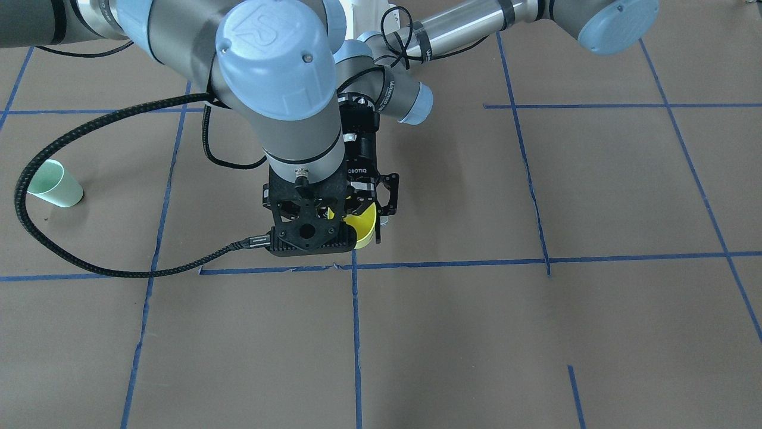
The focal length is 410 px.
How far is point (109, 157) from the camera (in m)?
0.915
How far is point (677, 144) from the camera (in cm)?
100.2
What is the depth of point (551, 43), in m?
1.119
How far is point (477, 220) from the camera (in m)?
0.888
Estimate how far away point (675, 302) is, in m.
0.832
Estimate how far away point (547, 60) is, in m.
1.083
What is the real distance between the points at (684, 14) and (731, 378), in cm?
101.0
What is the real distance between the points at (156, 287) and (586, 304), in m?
0.851
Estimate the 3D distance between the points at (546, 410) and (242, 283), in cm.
61.2
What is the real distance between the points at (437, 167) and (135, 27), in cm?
69.4
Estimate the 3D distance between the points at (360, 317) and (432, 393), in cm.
18.9
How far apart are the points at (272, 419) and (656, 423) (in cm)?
68.6
